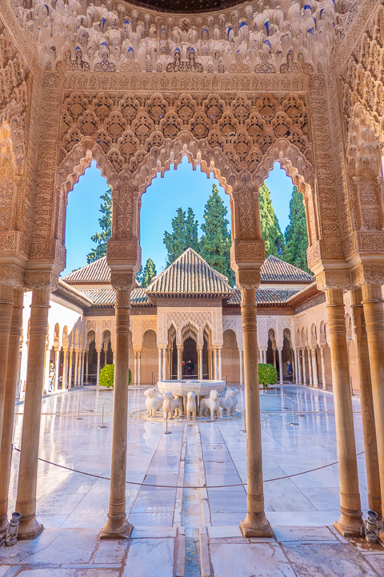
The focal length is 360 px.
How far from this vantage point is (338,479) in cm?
526

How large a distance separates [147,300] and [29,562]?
1949 cm

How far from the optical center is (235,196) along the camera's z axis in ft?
13.5

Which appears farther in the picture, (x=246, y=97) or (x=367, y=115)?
(x=246, y=97)

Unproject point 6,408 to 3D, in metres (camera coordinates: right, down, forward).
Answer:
(-1.87, 1.21, 3.66)

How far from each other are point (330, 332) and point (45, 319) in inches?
121

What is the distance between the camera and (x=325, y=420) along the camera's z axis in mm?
10047

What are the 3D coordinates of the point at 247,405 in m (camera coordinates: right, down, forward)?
(0.57, 1.19, 3.71)

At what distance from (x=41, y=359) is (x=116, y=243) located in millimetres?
1448

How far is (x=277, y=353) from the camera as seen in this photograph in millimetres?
28125

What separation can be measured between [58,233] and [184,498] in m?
3.58

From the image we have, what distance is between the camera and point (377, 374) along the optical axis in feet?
11.5

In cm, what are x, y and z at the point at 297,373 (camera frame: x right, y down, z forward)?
(668, 536, 2306)

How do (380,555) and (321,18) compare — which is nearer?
(380,555)

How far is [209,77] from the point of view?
4.30 metres

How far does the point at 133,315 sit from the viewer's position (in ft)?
73.5

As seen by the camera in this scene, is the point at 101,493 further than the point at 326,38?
Yes

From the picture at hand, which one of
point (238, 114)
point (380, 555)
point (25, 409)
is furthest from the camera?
point (238, 114)

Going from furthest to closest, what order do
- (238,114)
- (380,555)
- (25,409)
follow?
(238,114) > (25,409) > (380,555)

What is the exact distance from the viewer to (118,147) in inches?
163

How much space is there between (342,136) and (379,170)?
1.78 feet

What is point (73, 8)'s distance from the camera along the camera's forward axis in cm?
348

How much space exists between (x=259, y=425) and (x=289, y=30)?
4.00m
